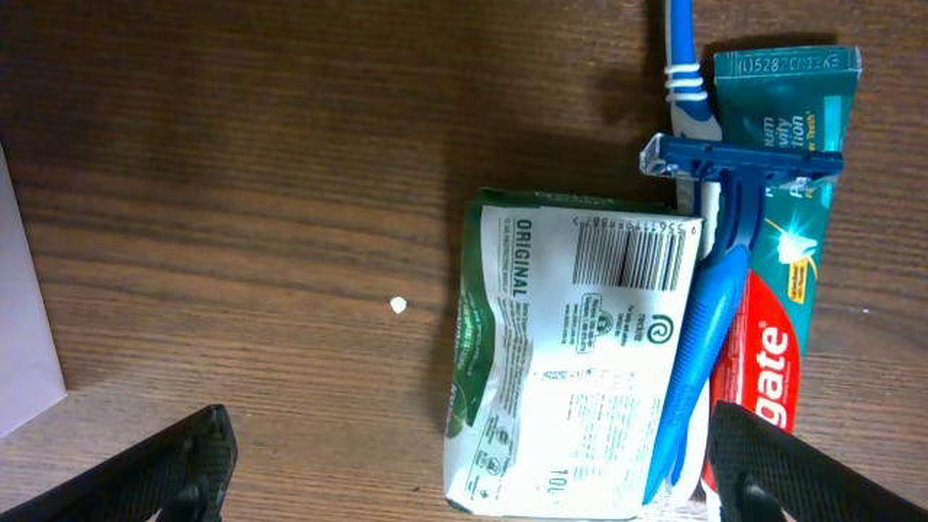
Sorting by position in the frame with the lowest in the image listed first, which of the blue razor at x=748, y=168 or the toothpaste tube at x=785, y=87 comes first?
the blue razor

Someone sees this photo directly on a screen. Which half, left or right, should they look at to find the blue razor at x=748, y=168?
right

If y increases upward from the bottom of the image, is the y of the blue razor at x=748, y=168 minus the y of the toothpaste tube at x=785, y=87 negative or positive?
negative

